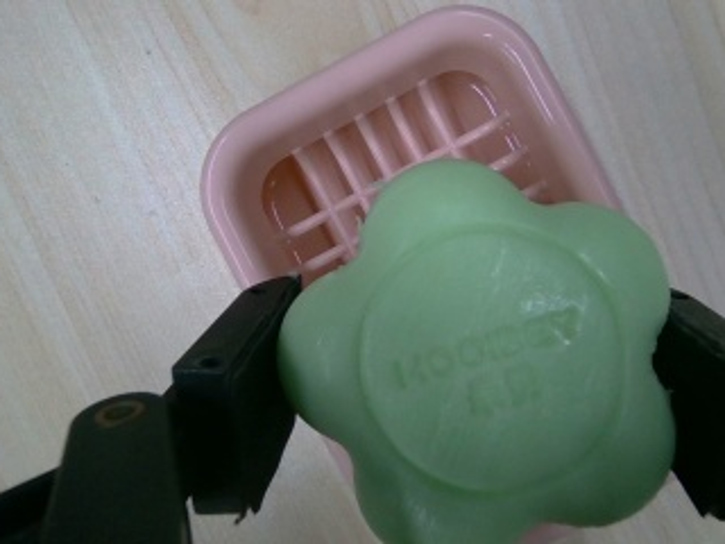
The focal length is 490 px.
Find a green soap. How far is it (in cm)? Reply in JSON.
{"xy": [467, 345], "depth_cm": 6.7}
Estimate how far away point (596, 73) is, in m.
0.138
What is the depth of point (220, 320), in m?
0.078
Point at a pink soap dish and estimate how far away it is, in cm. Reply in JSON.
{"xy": [447, 91], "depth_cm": 11.7}
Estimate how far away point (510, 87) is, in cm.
10.7
